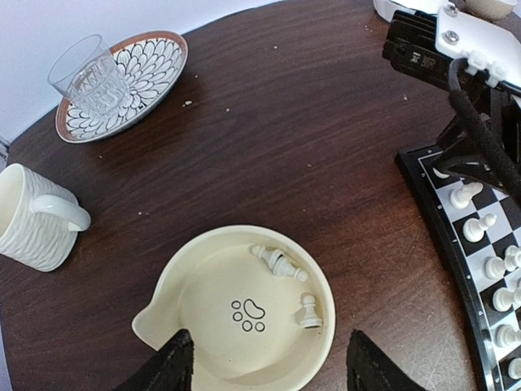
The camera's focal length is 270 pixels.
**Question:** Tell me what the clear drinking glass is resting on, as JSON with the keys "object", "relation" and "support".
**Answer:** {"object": "clear drinking glass", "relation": "on", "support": "patterned plate"}

**Question:** How far ahead of the fingertips is the point at (204, 270), measured along the gripper's pointing direction in cm?
**Answer:** 10.5

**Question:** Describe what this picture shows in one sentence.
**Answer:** A dark wooden table holds a white mug, a glass on a patterned plate, a cream dish with a paw print and two white chess pieces in it, and a chessboard with white pieces, with part of a robot arm or gripper also in view.

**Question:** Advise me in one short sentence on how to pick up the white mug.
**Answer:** Grip it by its handle and keep it upright as you lift.

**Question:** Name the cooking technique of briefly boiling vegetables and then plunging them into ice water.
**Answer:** Blanching

